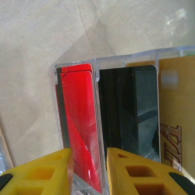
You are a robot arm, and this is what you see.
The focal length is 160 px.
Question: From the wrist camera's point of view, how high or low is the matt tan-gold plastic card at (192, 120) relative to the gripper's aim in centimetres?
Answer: Up: 2.8 centimetres.

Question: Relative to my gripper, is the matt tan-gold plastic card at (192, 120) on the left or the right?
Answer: Right.

